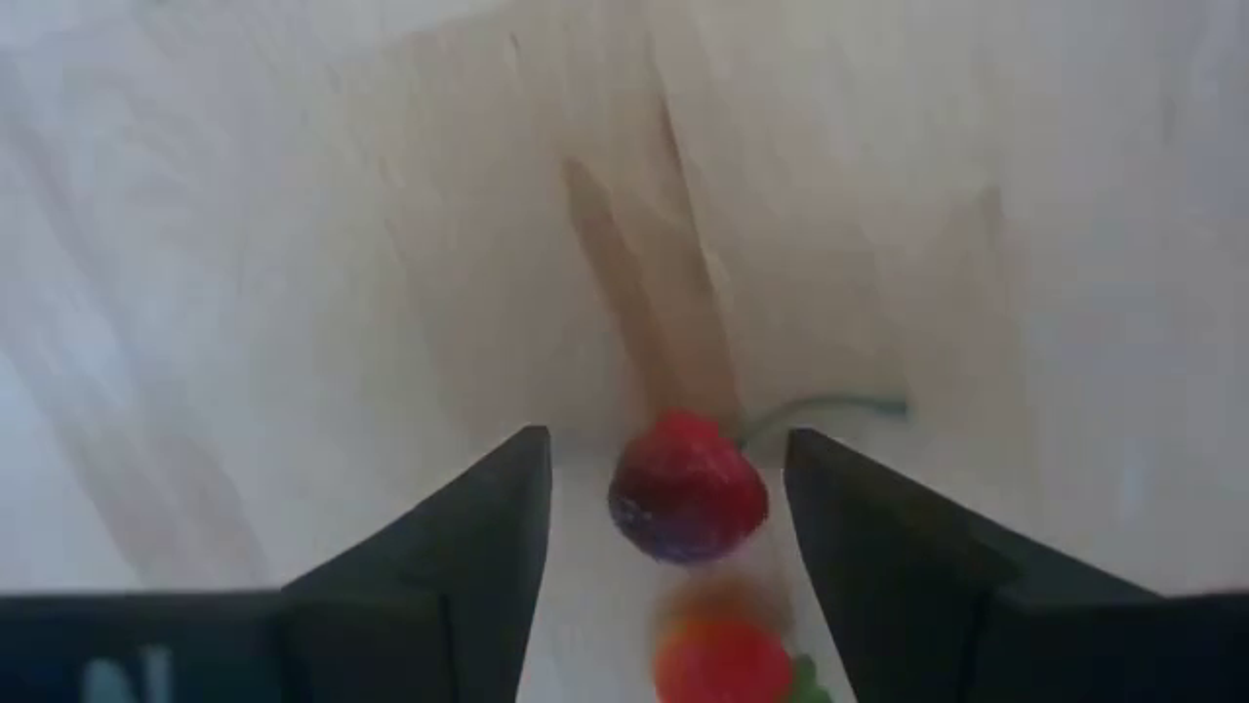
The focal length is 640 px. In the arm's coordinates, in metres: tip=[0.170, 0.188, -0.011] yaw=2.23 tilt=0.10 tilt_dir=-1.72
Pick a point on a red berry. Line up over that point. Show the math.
Red berry: at (684, 491)
Where the gripper would land: (683, 458)
Offset right in the image ≈ -0.001 m
Offset up in the image ≈ 0.001 m
Image right, in the arm's axes = (cos(yaw), sin(yaw)) = (cos(2.23), sin(2.23)) = (-0.612, 0.790)
Image up, in the arm's axes = (-sin(yaw), cos(yaw)) = (-0.790, -0.612)
Move = offset right × image right + offset up × image up = -0.001 × (-0.612, 0.790) + 0.001 × (-0.790, -0.612) = (0.000, -0.001) m
New position = tip + move = (0.170, 0.188) + (0.000, -0.001) = (0.170, 0.187) m
Length of the move = √(0.000² + (-0.001)²) = 0.001 m
Lined up to begin with (within 0.02 m)? 0.001 < 0.02, so yes
